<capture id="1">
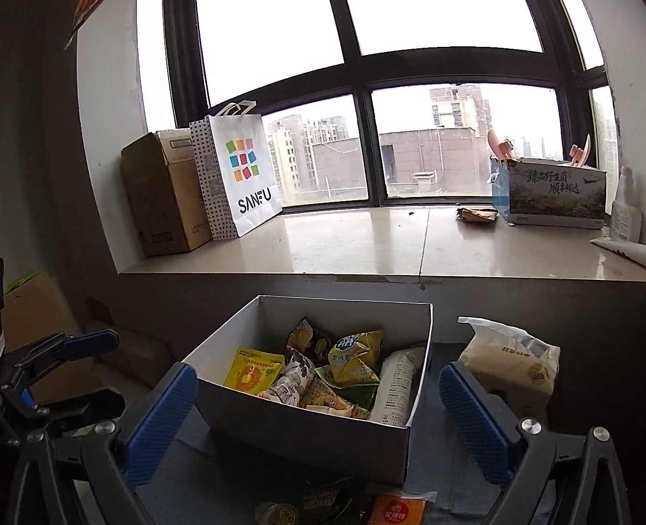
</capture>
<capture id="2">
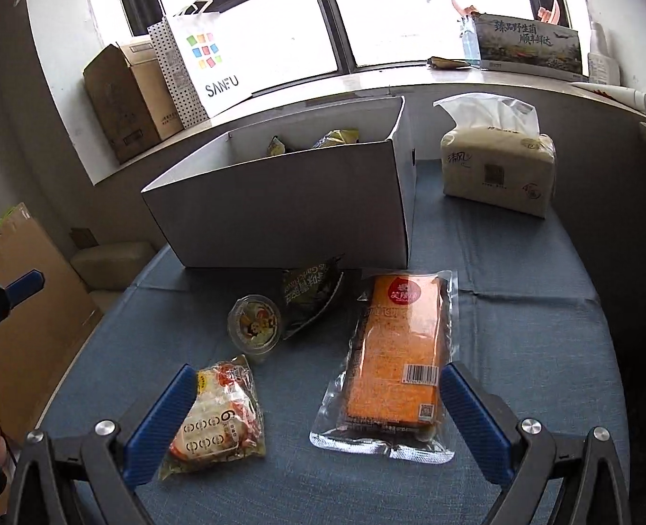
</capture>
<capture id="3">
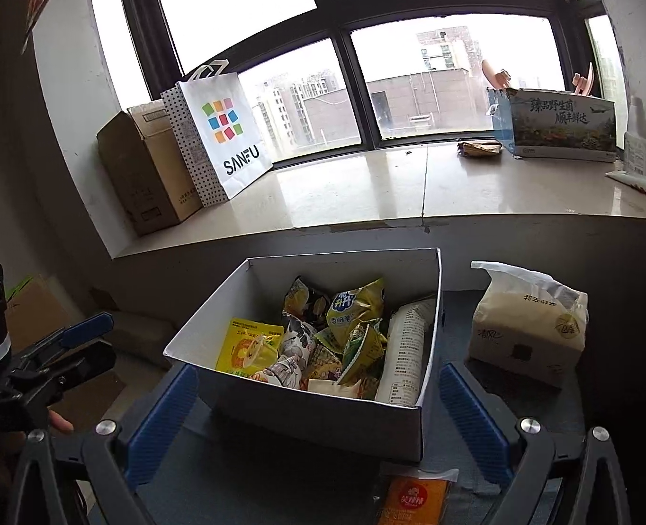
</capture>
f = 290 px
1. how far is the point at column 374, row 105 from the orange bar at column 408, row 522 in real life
0.985 m.
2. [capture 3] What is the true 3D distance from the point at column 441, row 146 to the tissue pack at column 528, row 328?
0.636 m.
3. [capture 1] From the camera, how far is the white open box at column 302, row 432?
0.255 m.
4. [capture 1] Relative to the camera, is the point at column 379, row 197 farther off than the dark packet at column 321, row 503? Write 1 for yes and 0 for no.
1
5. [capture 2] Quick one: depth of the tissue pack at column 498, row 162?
0.262 m.
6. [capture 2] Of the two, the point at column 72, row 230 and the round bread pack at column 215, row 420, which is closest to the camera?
The round bread pack at column 215, row 420.
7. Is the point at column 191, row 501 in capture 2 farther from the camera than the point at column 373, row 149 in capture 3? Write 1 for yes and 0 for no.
0
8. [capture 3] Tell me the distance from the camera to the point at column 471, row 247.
0.375 m.
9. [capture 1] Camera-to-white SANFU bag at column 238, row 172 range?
0.894 m.
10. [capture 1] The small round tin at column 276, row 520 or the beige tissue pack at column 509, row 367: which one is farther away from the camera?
The beige tissue pack.
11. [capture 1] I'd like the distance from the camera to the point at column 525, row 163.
0.539 m.
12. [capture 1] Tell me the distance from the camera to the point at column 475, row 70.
0.672 m.
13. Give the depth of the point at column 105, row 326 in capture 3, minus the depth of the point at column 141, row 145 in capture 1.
-0.512 m.
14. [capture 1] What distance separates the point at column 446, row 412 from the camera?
0.328 m.
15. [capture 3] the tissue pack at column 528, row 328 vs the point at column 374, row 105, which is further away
The point at column 374, row 105.
